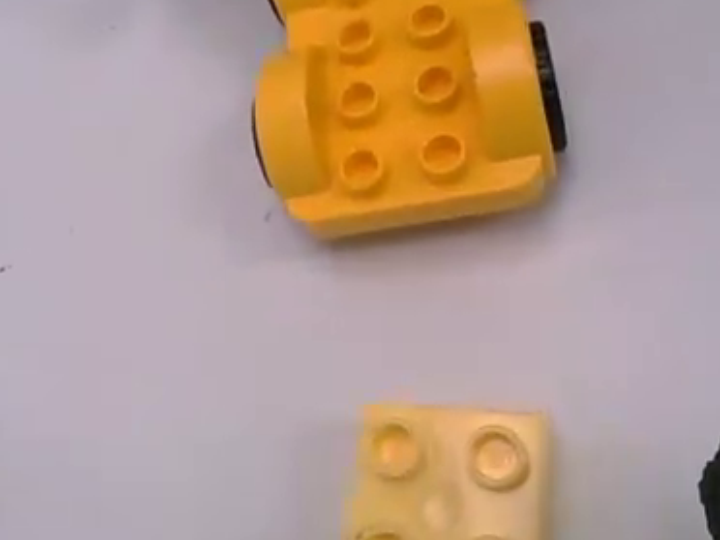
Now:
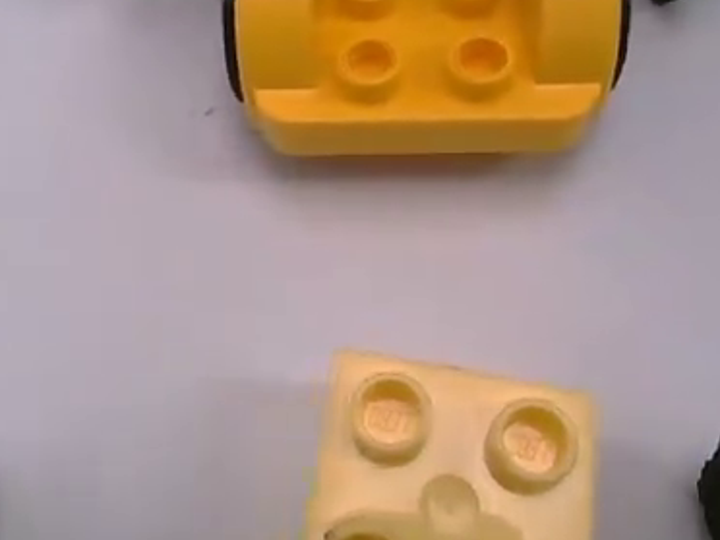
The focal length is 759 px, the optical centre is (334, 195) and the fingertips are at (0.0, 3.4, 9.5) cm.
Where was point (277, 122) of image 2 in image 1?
[304, 221]
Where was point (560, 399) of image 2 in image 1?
[512, 422]
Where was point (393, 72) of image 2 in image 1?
[379, 173]
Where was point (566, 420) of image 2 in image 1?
[515, 438]
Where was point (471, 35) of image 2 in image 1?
[434, 134]
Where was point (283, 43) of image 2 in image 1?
[298, 163]
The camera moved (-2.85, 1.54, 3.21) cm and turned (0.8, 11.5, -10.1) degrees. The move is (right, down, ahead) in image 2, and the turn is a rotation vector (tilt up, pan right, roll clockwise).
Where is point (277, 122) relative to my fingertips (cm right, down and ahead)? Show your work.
Same point in image 1: (304, 221)
Lens distortion: small
With the camera's turn undone = (304, 221) rotated by (-0.8, -11.5, 10.1) degrees = (144, 213)
Parallax in x = 144 - 277 = -133 px
Pixels from centre = 144 - 334 = -190 px
Depth = (focal length * move right - pixels from centre * move ahead) / parallax = (759 * (-2.85) - (-190) * 3.21) / (-133) = (-2163.15 - (-609.9)) / (-133) = -1553.25 / (-133) = 11.7 cm
Right of the camera = (x - centre x) * depth / focal length = (277 - 334) * 11.7 / 759 = -0.9 cm
Down from the camera = (y - centre y) * depth / focal length = (122 - 195) * 11.7 / 759 = -1.1 cm
From the fingertips = (right, down, depth) - fingertips = (-0.9, -1.1, 11.7) - (0.0, 3.4, 9.5) = (-0.9, -4.5, 2.2) cm
Between the fingers? no
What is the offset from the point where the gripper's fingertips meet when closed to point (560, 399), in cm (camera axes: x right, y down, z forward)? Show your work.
Same point in image 1: (512, 422)
Lens distortion: small
With the camera's turn undone = (512, 422) rotated by (-0.8, -11.5, 10.1) degrees = (315, 443)
Parallax in x = 315 - 560 = -245 px
Pixels from centre = 315 - 334 = -19 px
Depth = (focal length * move right - pixels from centre * move ahead) / parallax = (759 * (-2.85) - (-19) * 3.21) / (-245) = (-2163.15 - (-60.99)) / (-245) = -2102.16 / (-245) = 8.6 cm
Right of the camera = (x - centre x) * depth / focal length = (560 - 334) * 8.6 / 759 = 2.6 cm
Down from the camera = (y - centre y) * depth / focal length = (399 - 195) * 8.6 / 759 = 2.3 cm
From the fingertips = (right, down, depth) - fingertips = (2.6, 2.3, 8.6) - (0.0, 3.4, 9.5) = (2.6, -1.1, -0.9) cm
Between the fingers? maybe
